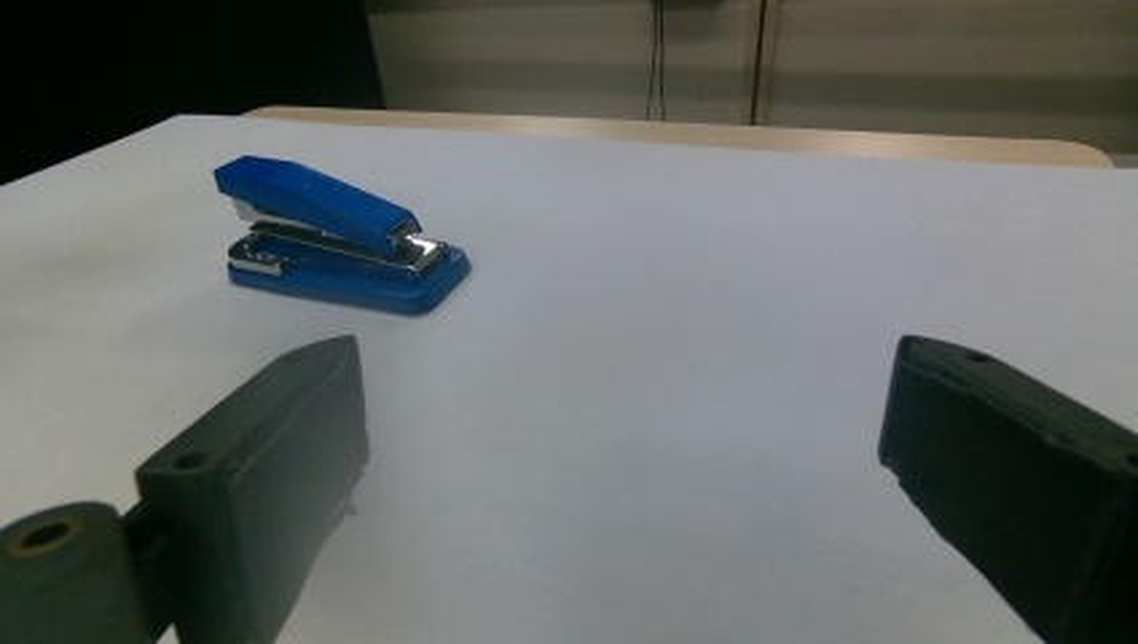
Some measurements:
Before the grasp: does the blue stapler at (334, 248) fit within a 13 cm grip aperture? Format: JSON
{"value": true}
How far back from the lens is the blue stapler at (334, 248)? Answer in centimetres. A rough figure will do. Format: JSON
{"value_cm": 29}
